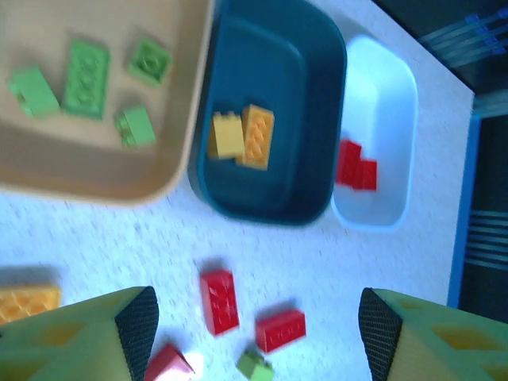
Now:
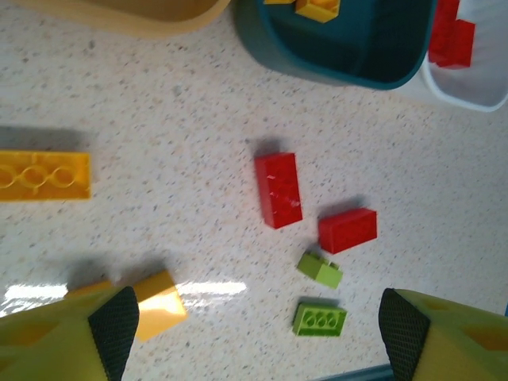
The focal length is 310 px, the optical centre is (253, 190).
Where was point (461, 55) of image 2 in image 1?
[368, 184]
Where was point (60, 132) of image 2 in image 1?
[38, 268]
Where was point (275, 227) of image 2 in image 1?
[215, 335]
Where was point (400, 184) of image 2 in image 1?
[327, 285]
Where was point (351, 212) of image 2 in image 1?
[282, 314]
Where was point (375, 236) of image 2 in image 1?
[304, 335]
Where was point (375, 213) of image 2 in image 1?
[303, 314]
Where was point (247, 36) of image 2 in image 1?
[195, 188]
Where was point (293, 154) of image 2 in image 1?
[231, 273]
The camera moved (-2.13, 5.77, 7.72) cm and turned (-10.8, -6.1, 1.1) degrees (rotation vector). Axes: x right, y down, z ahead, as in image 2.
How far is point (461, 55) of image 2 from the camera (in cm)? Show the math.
Match in image 1: (368, 184)
Lens distortion: small
Without the rotation = (368, 184) rotated by (10.8, 6.1, -1.1) degrees = (410, 120)
Disparity in y = 120 - 55 = 65 px
Pixels from centre = 120 - 190 = -70 px
Depth = (focal length * move down - pixels from centre * move ahead) / disparity = (310 * 5.77 - (-70) * 7.72) / 65 = (1788.7 - (-540.4)) / 65 = 2329.1 / 65 = 35.8 cm
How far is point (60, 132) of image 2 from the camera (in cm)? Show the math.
Match in image 1: (38, 268)
Lens distortion: small
Without the rotation = (38, 268) rotated by (10.8, 6.1, -1.1) degrees = (90, 208)
Disparity in y = 208 - 132 = 76 px
Pixels from centre = 208 - 190 = 18 px
Depth = (focal length * move down - pixels from centre * move ahead) / disparity = (310 * 5.77 - 18 * 7.72) / 76 = (1788.7 - 138.96) / 76 = 1649.74 / 76 = 21.7 cm
